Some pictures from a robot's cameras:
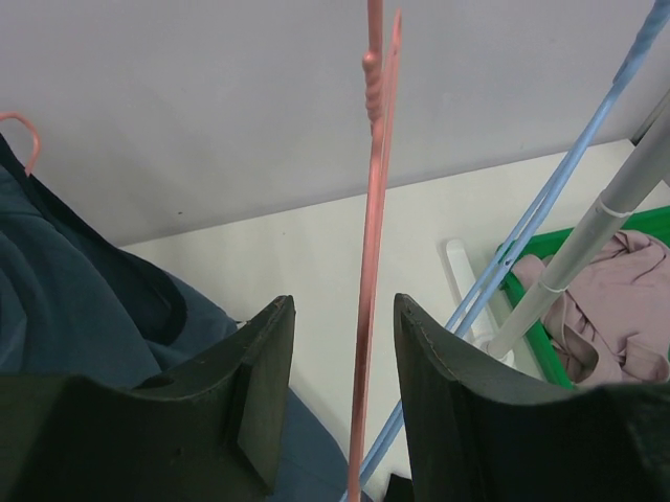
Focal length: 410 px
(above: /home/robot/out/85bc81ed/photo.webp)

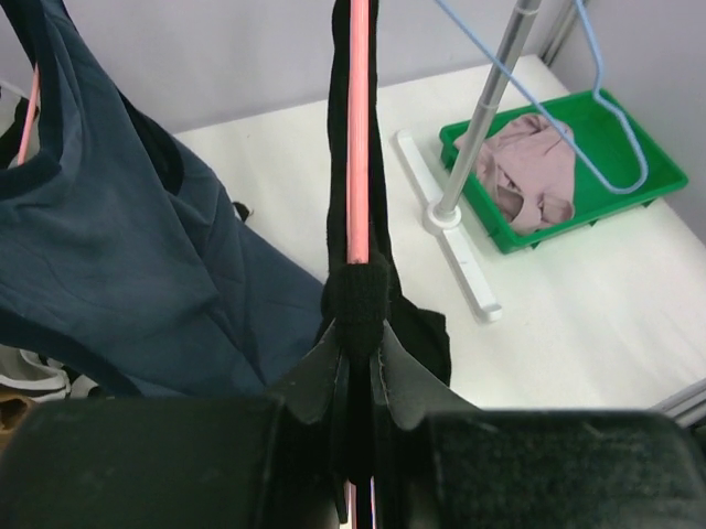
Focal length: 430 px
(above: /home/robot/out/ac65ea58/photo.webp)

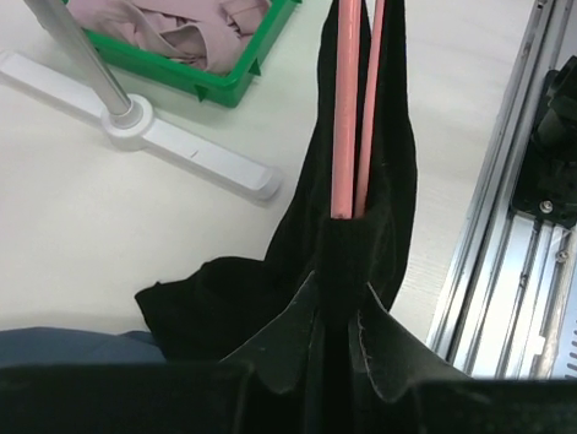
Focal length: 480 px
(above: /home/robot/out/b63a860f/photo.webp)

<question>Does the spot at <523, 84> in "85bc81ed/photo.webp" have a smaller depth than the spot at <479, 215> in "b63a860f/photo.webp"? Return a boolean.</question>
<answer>false</answer>
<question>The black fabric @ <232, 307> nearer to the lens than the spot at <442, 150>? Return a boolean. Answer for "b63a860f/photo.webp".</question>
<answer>true</answer>
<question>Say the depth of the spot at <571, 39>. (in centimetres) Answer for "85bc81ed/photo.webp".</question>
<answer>55.3 cm</answer>
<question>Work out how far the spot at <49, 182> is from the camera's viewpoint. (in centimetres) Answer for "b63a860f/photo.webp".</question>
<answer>54.2 cm</answer>
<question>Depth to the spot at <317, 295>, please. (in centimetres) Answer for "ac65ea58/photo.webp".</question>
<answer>59.1 cm</answer>
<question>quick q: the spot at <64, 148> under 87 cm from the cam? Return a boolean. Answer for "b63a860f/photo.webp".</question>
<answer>true</answer>
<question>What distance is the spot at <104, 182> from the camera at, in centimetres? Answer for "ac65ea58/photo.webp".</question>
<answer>36.5 cm</answer>
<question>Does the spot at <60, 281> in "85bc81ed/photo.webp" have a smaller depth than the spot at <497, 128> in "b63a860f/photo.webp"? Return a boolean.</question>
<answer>true</answer>
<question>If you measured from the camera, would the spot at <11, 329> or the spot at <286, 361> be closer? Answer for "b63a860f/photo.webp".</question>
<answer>the spot at <286, 361></answer>
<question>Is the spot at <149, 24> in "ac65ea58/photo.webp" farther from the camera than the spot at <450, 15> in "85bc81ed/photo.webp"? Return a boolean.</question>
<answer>true</answer>
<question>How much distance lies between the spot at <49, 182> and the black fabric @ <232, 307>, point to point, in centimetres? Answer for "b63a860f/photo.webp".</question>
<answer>26.2 cm</answer>
